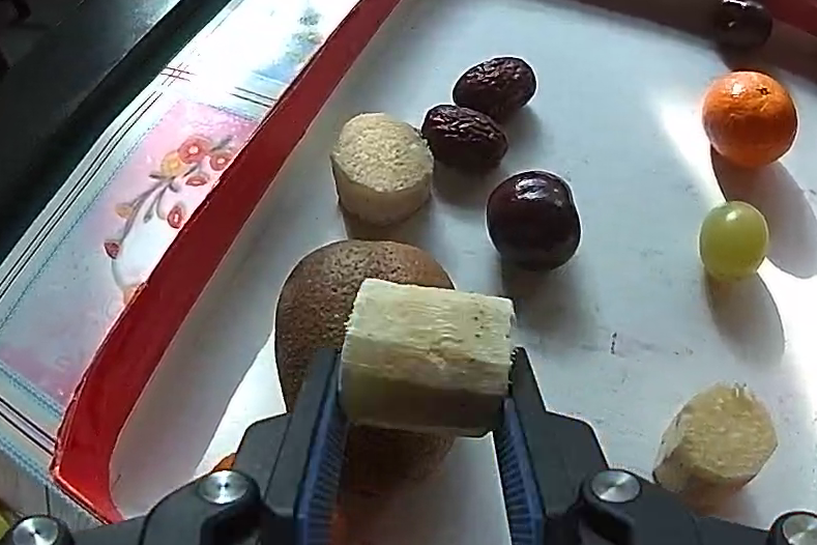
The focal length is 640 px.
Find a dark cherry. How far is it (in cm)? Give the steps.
Pixel: (531, 208)
Opposite edges: (533, 171), (533, 268)
Size in pixels = 268 - 171 = 97 px
Actual size ≈ 2.9 cm
Depth = focal length × actual size / size in pixels = 640 × 2.9 / 97 = 19.1 cm
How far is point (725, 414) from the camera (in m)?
0.141
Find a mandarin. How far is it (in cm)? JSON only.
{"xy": [750, 120], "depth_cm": 19.8}
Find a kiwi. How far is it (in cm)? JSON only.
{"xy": [319, 293], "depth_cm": 14.3}
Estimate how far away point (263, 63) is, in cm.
25.5
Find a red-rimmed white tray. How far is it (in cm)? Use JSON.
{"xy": [607, 12], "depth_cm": 27.0}
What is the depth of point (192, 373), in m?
0.171
